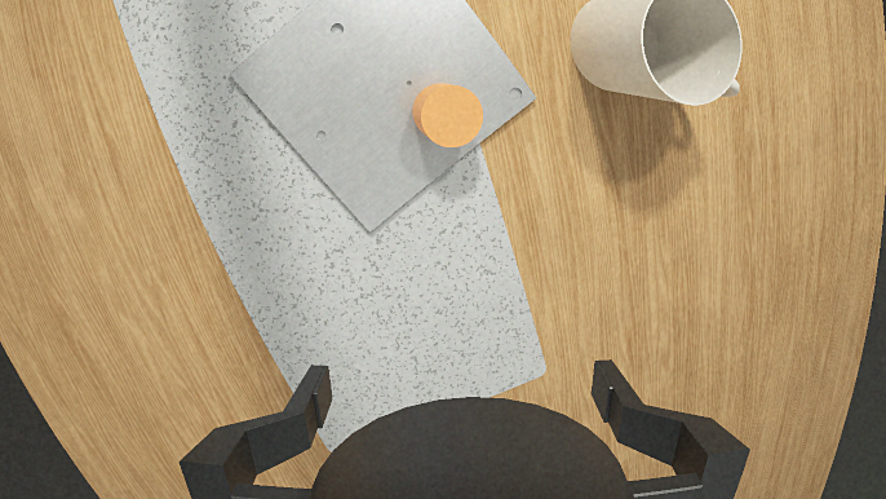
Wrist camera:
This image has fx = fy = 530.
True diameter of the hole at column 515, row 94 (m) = 0.012 meters
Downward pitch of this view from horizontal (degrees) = 68 degrees
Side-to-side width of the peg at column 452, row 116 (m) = 0.047 meters
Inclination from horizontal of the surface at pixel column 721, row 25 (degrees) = 90 degrees
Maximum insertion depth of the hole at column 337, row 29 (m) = 0.006 meters
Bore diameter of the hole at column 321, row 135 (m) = 0.008 meters
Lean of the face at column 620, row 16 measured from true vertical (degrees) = 0 degrees
